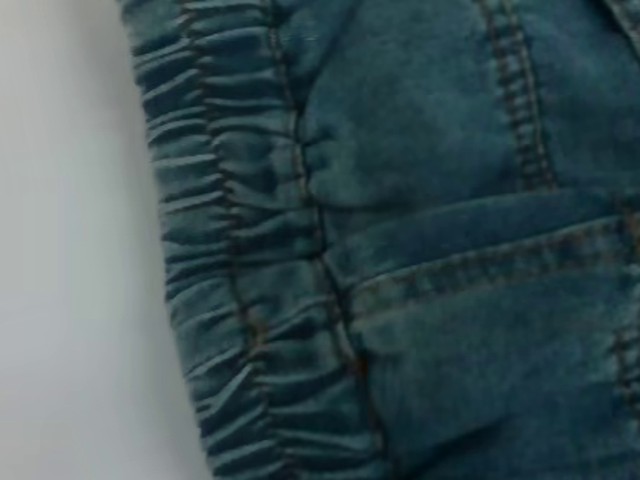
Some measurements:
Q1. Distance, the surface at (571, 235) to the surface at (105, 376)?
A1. 11.6 centimetres

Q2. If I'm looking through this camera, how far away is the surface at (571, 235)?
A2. 20.9 centimetres

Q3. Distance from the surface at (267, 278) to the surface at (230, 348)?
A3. 1.9 centimetres

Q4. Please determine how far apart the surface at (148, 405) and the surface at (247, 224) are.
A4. 5.1 centimetres

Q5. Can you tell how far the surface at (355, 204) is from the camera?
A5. 22.9 centimetres

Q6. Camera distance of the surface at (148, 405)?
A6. 22.7 centimetres

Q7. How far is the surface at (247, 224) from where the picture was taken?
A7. 23.2 centimetres

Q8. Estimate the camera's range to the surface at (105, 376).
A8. 23.0 centimetres

